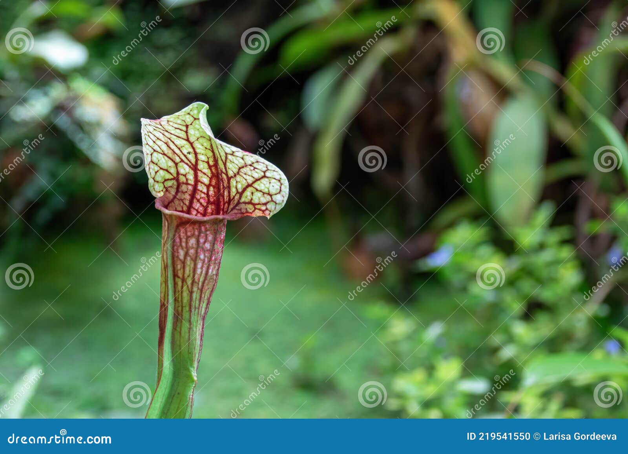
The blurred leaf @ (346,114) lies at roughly 82.0 cm from the camera.
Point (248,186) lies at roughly 36.8 cm from the camera.
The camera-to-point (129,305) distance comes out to 77.8 cm.
